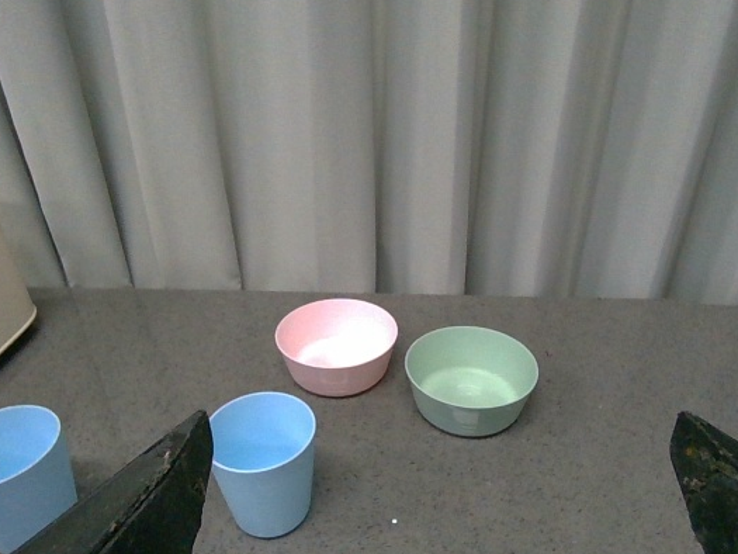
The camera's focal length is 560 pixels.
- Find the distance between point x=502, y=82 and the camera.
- 62.1 centimetres
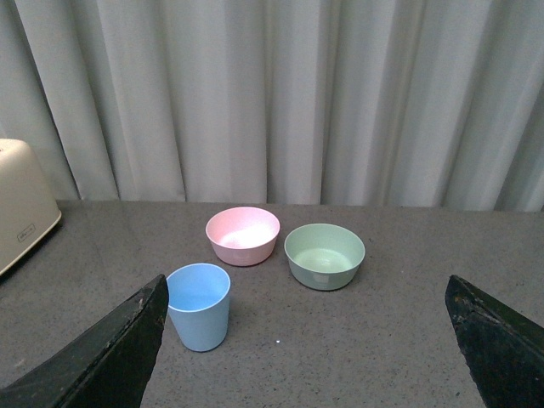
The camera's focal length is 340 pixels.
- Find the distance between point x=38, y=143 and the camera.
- 64.4 centimetres
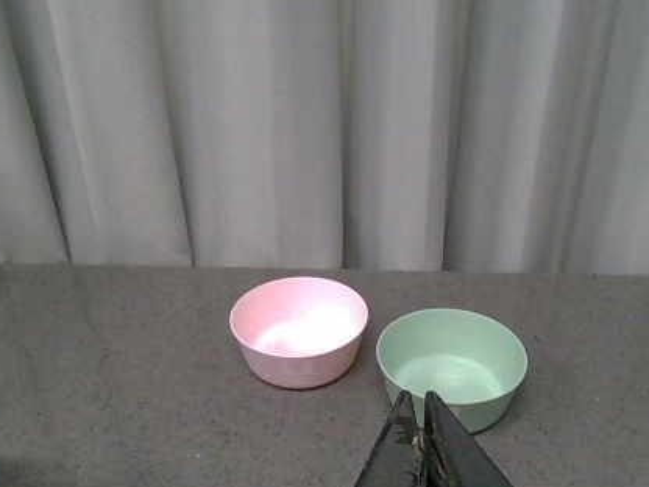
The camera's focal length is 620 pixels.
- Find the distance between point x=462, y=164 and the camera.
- 67.5 centimetres
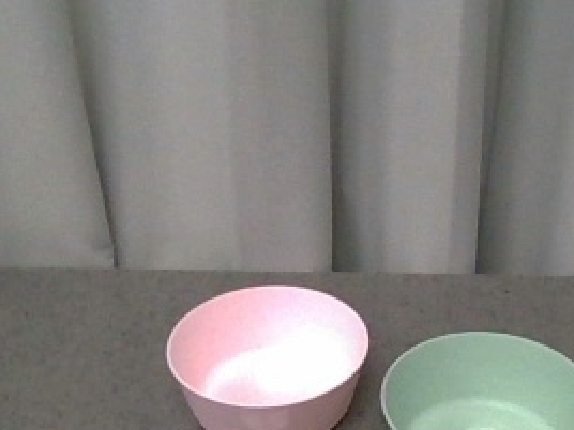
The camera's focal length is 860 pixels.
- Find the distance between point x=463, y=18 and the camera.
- 56.3 centimetres
